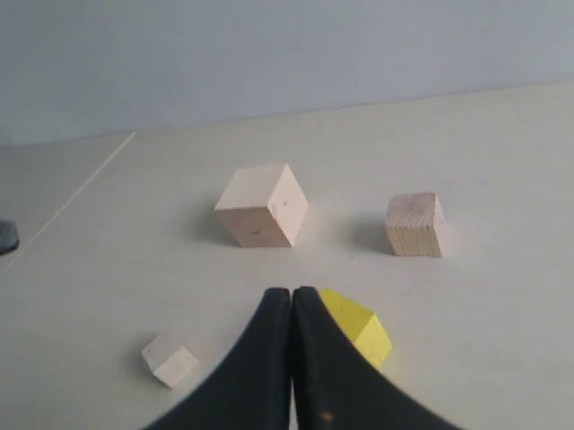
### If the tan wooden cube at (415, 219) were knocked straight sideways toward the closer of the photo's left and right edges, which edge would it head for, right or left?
Right

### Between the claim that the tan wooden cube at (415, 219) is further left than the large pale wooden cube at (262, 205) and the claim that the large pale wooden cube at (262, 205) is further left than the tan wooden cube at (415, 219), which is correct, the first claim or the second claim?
The second claim

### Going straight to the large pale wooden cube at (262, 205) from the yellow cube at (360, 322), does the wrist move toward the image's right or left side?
Left

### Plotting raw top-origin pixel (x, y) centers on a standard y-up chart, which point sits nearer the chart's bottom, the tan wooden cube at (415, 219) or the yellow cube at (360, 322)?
The tan wooden cube

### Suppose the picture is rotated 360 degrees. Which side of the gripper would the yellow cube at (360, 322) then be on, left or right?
Right

